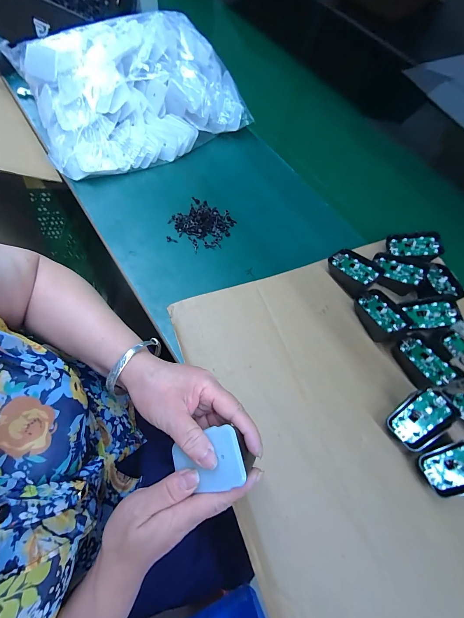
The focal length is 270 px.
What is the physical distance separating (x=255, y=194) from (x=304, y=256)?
144 mm

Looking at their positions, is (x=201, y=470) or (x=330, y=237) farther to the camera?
(x=330, y=237)

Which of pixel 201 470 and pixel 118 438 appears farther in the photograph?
pixel 118 438

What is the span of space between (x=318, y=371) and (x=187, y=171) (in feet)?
1.311

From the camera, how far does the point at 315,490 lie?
0.284 m

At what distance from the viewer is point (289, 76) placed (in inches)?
31.92

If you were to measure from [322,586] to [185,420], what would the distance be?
8.74 inches

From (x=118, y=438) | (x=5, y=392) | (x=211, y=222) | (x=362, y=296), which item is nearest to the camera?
(x=5, y=392)

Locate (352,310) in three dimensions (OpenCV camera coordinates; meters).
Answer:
(0.170, 0.002, 0.384)

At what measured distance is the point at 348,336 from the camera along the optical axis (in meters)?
0.366

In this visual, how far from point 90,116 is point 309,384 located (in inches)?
20.20

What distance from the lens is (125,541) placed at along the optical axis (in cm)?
19.6

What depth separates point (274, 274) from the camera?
400 mm

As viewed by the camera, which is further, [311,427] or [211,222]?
[211,222]

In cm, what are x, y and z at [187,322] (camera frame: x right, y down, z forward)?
(-5.9, 1.8, 35.6)

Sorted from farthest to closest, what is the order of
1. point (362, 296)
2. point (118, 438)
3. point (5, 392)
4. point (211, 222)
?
point (211, 222), point (362, 296), point (118, 438), point (5, 392)

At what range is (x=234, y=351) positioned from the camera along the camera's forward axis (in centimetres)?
34.7

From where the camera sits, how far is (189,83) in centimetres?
45.0

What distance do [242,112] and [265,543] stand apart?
2.063ft

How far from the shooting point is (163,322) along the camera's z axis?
14.05 inches

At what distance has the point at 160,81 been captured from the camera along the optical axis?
0.465 m

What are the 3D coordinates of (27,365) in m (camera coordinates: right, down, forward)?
(-0.168, 0.046, 0.215)

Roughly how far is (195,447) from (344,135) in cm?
98.6
